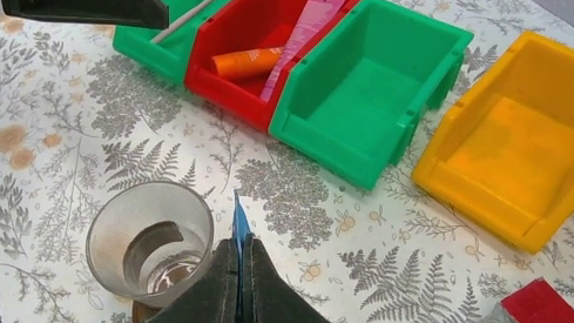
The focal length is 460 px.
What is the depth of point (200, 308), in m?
0.089
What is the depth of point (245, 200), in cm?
45.9
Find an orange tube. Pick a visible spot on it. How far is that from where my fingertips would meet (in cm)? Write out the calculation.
Where the fingertips would meet: at (242, 249), depth ≈ 14.9 cm
Orange tube: at (255, 61), depth ≈ 51.2 cm
Forward = object depth - fingertip depth = 51.2 - 14.9 = 36.3 cm
Right of the fingertips ≈ 1.1 cm
Down from the fingertips ≈ -16.1 cm
Total distance = √(forward² + right² + down²) = √(36.3² + 1.1² + (-16.1)²) = 39.7 cm
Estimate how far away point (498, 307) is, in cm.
33.9
